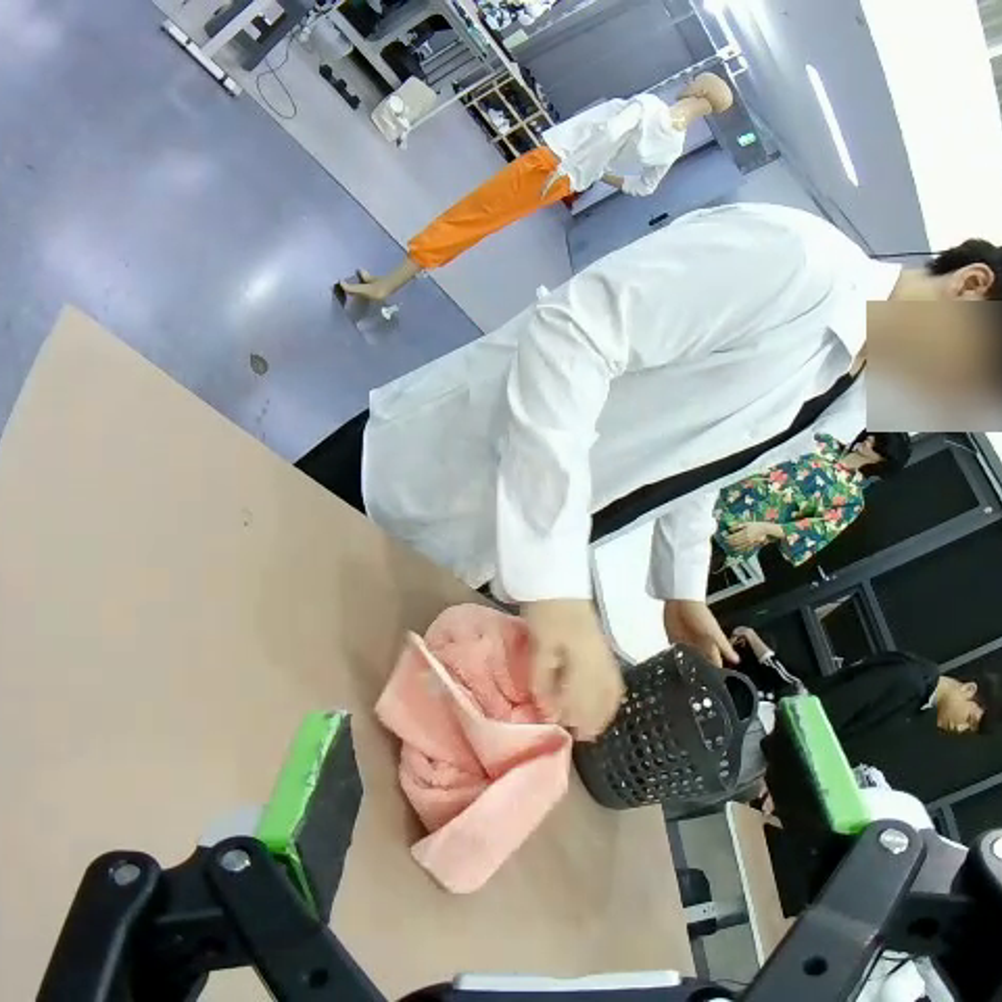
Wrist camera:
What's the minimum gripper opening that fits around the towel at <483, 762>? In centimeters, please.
roughly 17.0 centimeters
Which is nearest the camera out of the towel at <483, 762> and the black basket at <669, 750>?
the towel
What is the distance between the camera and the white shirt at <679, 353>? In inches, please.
roughly 31.9 inches
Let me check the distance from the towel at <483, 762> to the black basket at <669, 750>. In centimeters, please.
roughly 35.6 centimeters
